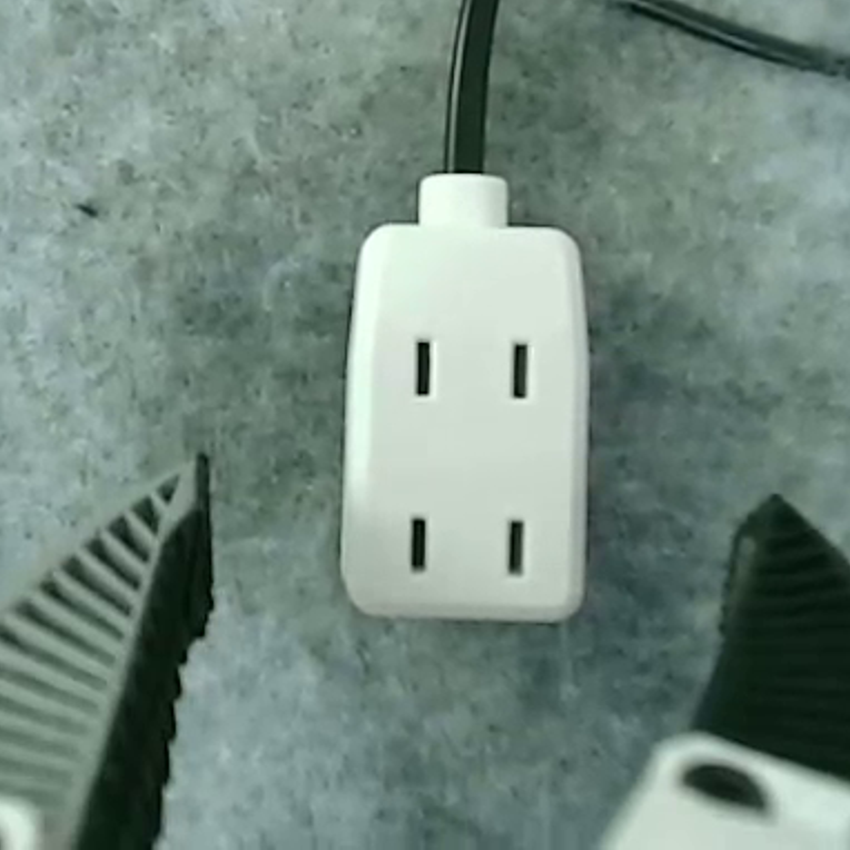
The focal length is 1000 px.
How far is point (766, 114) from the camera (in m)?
0.14
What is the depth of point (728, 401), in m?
0.14
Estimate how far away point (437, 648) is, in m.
0.14
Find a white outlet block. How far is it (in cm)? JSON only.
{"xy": [466, 428], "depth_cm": 11.7}
